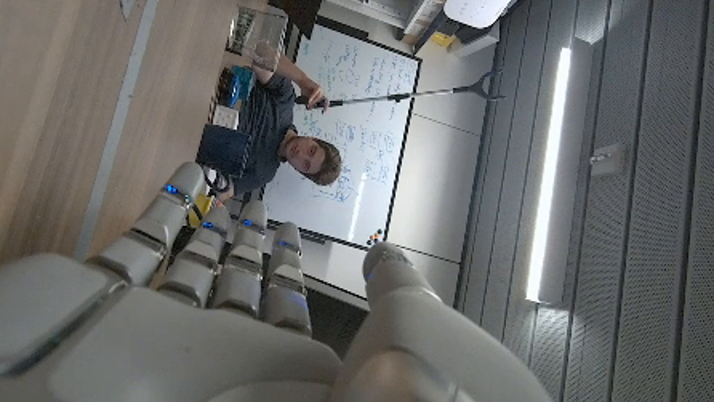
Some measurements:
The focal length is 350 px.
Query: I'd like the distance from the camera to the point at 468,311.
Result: 2.346 meters
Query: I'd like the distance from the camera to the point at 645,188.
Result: 1.584 meters
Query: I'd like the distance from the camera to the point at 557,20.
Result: 2.380 meters
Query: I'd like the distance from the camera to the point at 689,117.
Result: 1.526 meters
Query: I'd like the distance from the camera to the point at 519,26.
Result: 2.734 meters
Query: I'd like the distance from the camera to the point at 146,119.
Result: 0.278 meters
